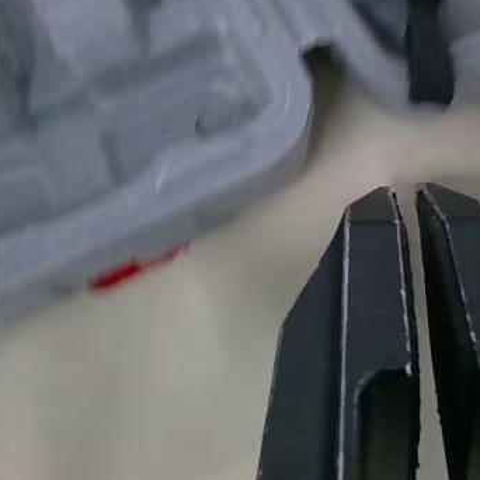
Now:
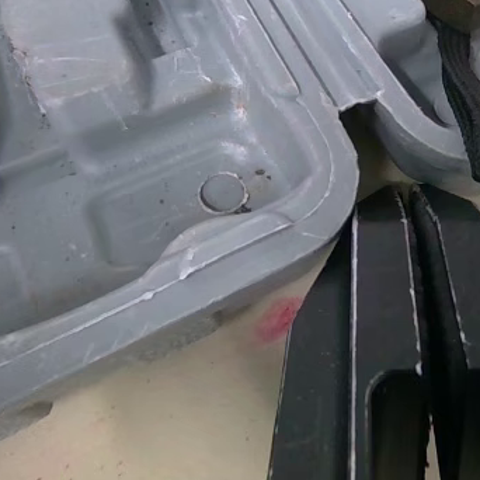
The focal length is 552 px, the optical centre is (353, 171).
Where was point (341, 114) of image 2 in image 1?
[305, 51]
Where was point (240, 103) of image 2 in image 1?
[228, 45]
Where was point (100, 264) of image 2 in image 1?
[111, 181]
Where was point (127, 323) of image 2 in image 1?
[113, 222]
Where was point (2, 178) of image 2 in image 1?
[33, 114]
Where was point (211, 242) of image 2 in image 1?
[181, 159]
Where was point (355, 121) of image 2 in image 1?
[323, 59]
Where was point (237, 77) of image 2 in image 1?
[223, 23]
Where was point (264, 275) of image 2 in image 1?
[222, 186]
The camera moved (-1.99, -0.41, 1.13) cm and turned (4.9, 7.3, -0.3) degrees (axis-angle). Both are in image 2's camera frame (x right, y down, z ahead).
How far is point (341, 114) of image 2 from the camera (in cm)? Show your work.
In image 1: (305, 51)
Lens distortion: small
With the camera's turn undone = (305, 51) rotated by (-4.9, -7.3, 0.3) degrees = (235, 97)
Parallax in x = 235 - 341 = -106 px
Pixels from centre = 235 - 353 = -118 px
Depth = (focal length · move right - pixels from centre · move ahead) / parallax = (552 · (-1.99) - (-118) · 1.13) / (-106) = (-1098.48 - (-133.34)) / (-106) = -965.14 / (-106) = 9.1 cm
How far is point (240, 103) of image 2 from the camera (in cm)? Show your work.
In image 1: (228, 45)
Lens distortion: small
With the camera's turn undone = (228, 45) rotated by (-4.9, -7.3, 0.3) degrees = (155, 89)
Parallax in x = 155 - 240 = -85 px
Pixels from centre = 155 - 353 = -198 px
Depth = (focal length · move right - pixels from centre · move ahead) / parallax = (552 · (-1.99) - (-198) · 1.13) / (-85) = (-1098.48 - (-223.74)) / (-85) = -874.74 / (-85) = 10.3 cm
